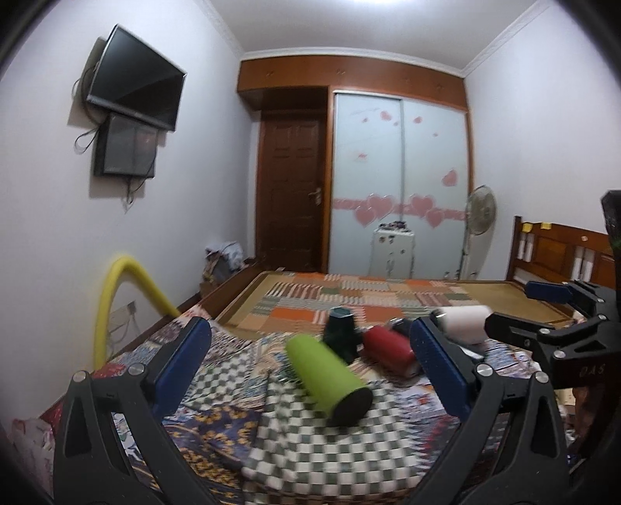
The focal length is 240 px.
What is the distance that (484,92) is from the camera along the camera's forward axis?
1486 millimetres

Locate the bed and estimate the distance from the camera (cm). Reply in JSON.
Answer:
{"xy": [388, 307], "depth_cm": 105.7}

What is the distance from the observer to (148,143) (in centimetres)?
97.1

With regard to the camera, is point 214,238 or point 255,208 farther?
point 255,208

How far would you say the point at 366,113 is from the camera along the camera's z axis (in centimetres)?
207.0

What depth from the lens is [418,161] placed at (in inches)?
82.41

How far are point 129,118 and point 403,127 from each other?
2299 millimetres

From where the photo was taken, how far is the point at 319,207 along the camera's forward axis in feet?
9.404

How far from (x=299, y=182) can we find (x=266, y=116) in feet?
3.340

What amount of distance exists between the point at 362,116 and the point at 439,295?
6.032 feet

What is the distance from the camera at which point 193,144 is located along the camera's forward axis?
1.545 meters

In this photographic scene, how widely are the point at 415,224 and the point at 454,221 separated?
451mm

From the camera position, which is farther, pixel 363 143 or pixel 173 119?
pixel 363 143

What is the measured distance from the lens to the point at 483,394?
0.051m

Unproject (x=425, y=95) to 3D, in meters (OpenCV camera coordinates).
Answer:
(1.210, -1.632, 1.913)

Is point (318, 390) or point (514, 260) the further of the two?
point (514, 260)

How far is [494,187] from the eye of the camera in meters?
1.667

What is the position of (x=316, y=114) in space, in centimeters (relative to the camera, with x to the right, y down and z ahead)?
(7.6, -170.8, 265.4)
